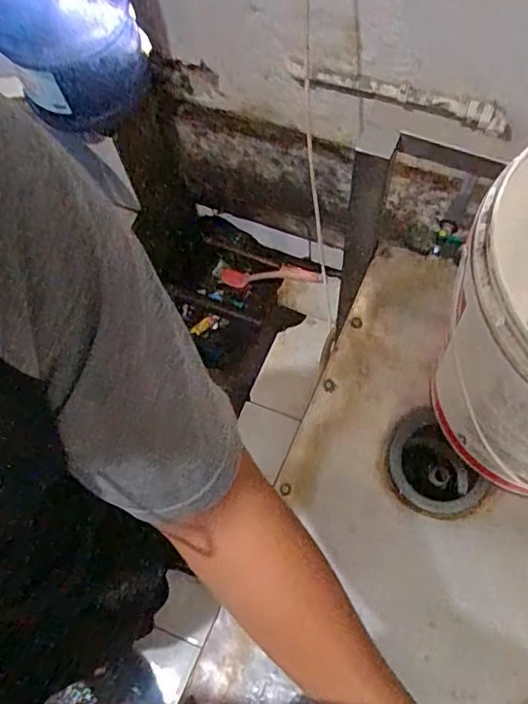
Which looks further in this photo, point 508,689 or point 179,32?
point 179,32

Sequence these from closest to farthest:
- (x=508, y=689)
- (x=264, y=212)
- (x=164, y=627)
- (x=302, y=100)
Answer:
(x=508, y=689)
(x=302, y=100)
(x=164, y=627)
(x=264, y=212)

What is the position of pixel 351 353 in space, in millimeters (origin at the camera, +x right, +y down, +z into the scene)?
(115, 3, 734)

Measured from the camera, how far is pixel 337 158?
121.0 cm

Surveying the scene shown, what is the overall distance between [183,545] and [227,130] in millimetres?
1064

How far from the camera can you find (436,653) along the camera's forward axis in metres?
0.58

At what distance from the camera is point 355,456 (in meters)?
0.69

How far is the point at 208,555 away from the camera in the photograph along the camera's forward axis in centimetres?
40.2

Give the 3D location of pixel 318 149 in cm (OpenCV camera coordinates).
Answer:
(11.6, -42.0, 120.9)

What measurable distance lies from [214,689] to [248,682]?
0.123 ft

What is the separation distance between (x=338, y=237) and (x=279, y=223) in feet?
0.53

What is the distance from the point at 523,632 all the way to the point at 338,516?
0.24 metres

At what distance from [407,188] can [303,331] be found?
1.599ft

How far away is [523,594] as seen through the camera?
602 millimetres

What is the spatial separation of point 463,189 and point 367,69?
289 mm

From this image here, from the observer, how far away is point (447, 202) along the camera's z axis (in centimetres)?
116.9

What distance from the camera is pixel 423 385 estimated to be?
702 mm

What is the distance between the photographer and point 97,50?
3.516 ft

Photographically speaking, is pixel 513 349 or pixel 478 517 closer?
pixel 513 349

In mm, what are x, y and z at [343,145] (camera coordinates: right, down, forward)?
(164, -418, 1177)

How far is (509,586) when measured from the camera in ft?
2.00

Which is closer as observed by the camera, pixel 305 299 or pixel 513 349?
pixel 513 349

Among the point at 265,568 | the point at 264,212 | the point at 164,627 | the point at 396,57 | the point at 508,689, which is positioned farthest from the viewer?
the point at 264,212
